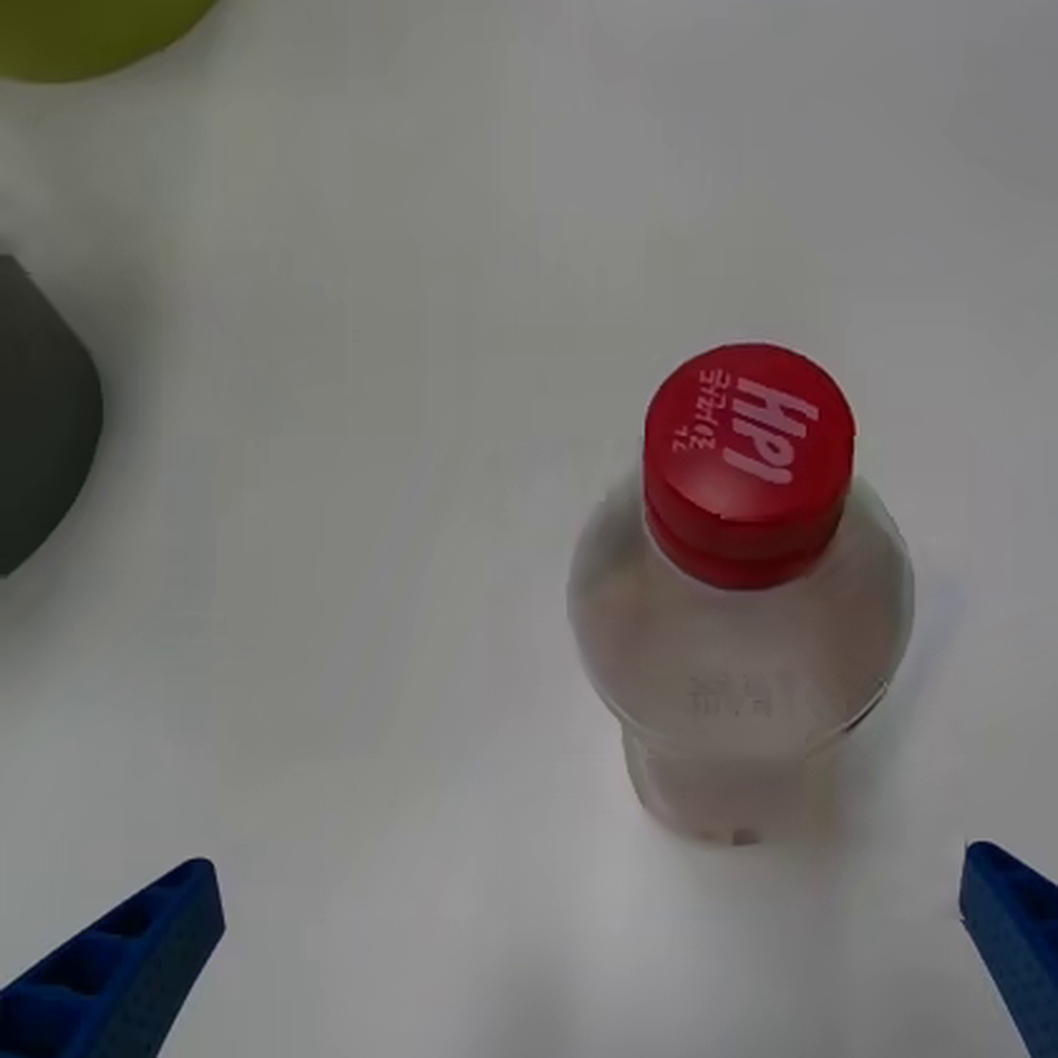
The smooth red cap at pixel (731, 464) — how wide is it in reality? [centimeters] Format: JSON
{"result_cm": 2.9}
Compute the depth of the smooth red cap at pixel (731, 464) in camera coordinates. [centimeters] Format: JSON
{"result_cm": 13.8}
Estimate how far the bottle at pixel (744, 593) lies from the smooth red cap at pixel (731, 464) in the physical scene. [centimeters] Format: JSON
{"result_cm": 2.7}
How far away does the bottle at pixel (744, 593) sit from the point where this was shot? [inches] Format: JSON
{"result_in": 6.2}
